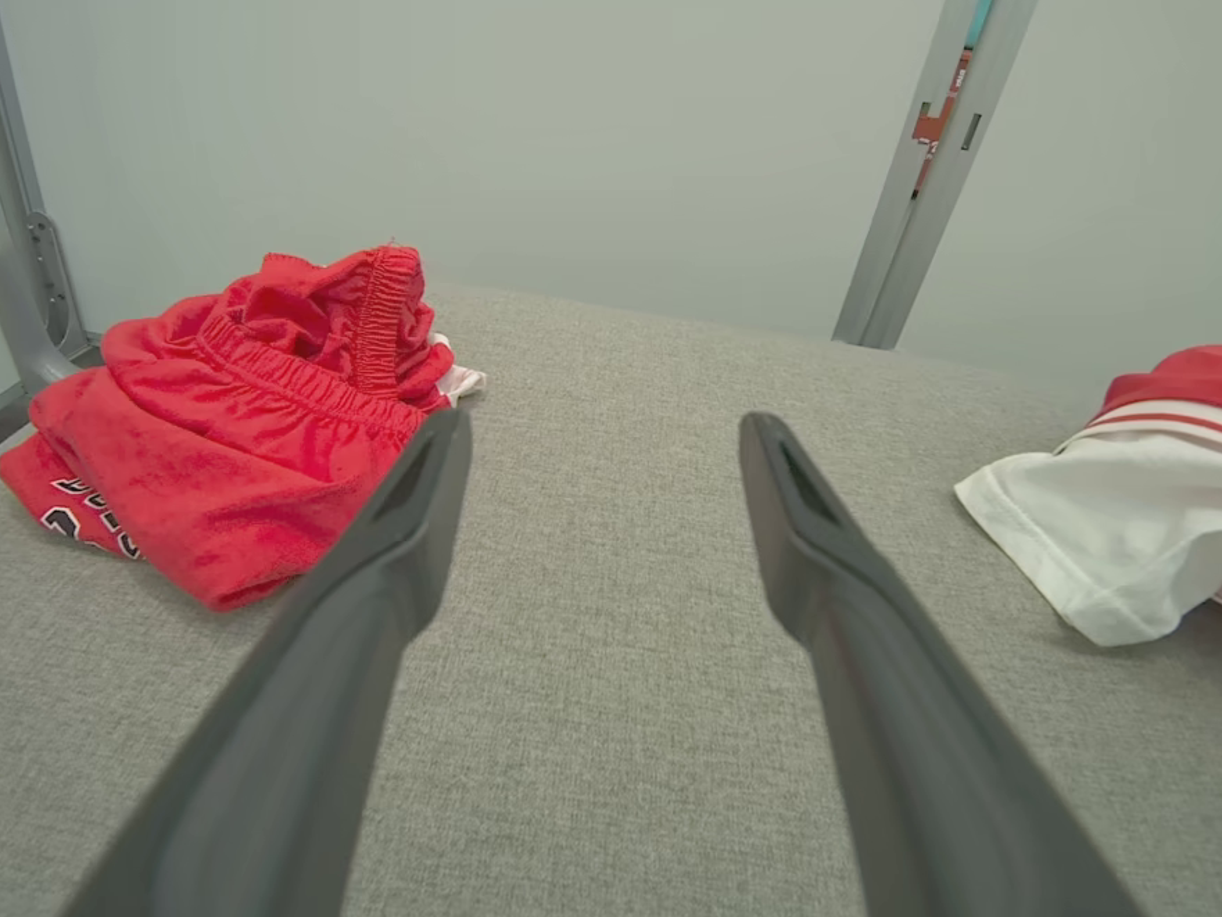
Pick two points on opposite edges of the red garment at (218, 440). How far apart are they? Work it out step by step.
Actual span ≈ 16.1 cm
Edges: (101, 547), (418, 261)
Span in pixels = √((418 - 101)² + (547 - 261)²) = 427 px
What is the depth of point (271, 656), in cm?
6.6
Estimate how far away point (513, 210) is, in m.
0.741
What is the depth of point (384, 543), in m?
0.078
